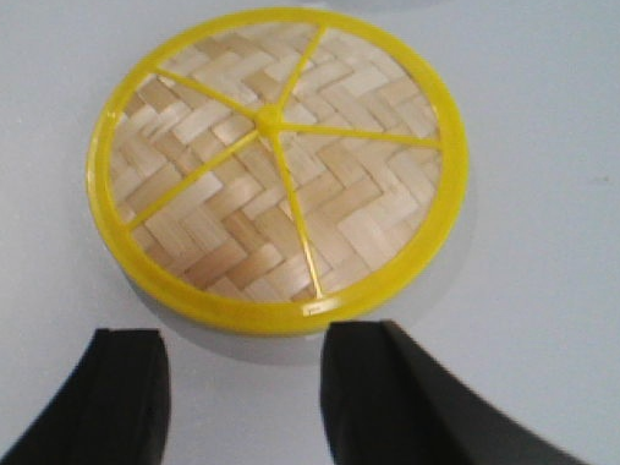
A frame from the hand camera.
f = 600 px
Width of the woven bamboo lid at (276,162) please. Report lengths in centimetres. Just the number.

21.6

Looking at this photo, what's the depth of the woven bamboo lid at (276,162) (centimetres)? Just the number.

32.9

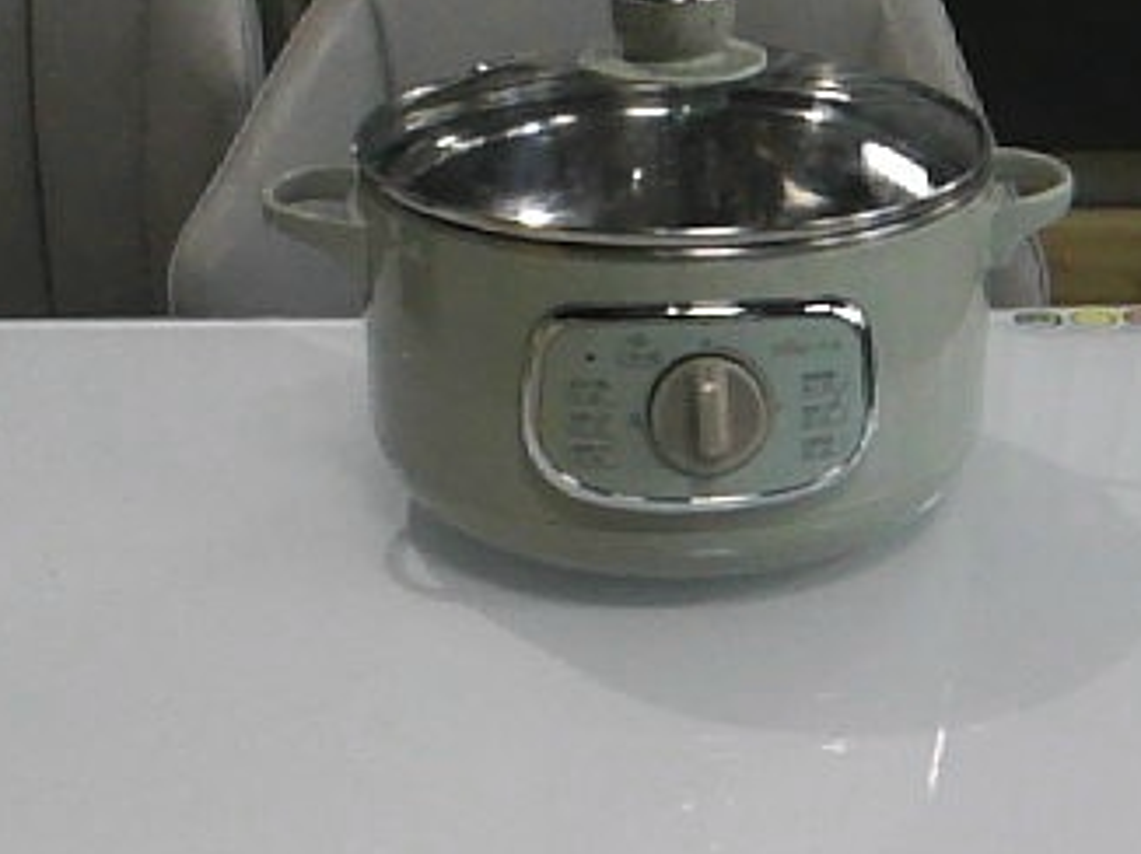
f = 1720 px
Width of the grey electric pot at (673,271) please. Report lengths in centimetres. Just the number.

25.5

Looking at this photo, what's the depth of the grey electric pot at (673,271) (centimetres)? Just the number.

56.3

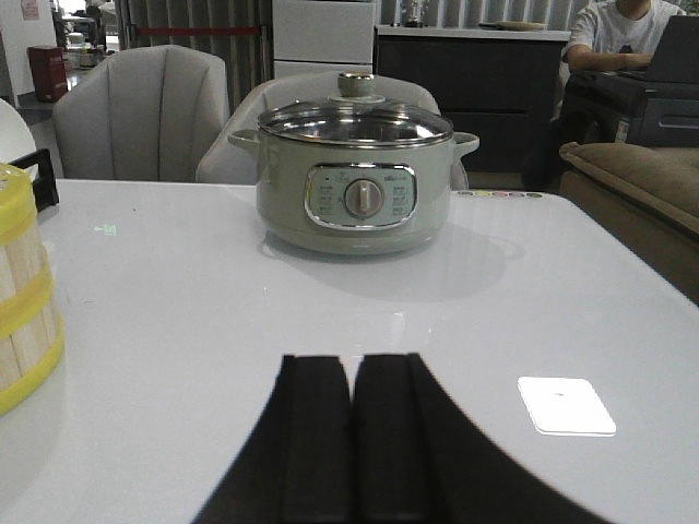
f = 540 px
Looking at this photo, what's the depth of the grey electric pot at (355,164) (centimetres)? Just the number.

56.3

